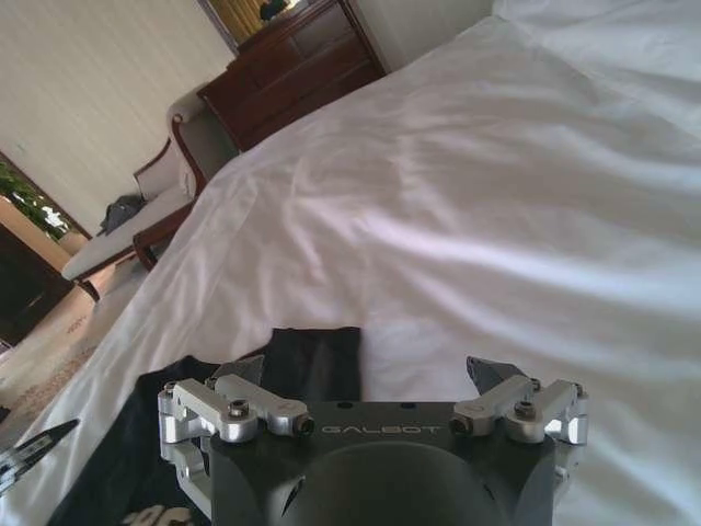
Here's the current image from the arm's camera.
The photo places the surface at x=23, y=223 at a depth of 15.1 ft.
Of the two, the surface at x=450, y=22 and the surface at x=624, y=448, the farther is the surface at x=450, y=22.
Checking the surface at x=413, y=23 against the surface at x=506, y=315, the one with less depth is the surface at x=506, y=315.
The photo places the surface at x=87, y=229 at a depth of 13.7 ft.
